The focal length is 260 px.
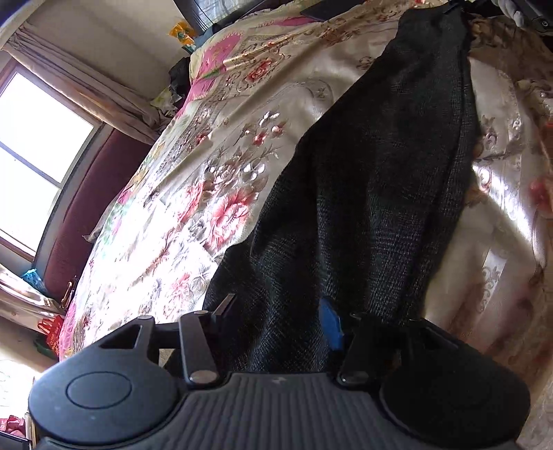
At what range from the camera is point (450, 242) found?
138 mm

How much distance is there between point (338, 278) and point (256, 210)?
18.4 cm

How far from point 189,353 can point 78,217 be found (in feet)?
7.444

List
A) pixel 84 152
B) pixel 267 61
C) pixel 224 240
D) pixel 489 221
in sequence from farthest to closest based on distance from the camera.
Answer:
pixel 84 152 → pixel 267 61 → pixel 224 240 → pixel 489 221

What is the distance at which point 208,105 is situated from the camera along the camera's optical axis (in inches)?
28.01

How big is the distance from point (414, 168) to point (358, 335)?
0.159 m

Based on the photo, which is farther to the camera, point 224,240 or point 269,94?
point 269,94

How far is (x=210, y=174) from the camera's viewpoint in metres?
0.464

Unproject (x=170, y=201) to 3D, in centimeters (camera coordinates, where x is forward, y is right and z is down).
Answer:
(53.6, -24.0, -8.7)

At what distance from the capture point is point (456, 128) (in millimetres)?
174

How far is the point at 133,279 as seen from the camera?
19.18 inches

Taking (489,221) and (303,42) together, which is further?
(303,42)

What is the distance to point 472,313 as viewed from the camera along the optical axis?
11.2cm

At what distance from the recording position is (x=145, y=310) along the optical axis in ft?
1.253

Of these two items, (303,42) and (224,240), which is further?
(303,42)

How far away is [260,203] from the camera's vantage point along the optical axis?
31.2cm

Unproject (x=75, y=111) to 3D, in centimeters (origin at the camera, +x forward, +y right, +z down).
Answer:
(154.7, -181.8, -115.5)

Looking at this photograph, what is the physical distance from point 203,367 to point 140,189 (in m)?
0.928

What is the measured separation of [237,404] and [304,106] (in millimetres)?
397

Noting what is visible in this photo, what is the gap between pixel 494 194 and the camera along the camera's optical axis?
0.132 metres

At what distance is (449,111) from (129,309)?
22.73 inches

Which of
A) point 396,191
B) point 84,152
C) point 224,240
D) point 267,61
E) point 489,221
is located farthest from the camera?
point 84,152

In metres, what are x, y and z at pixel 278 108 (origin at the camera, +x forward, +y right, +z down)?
(0.417, 0.000, -0.236)
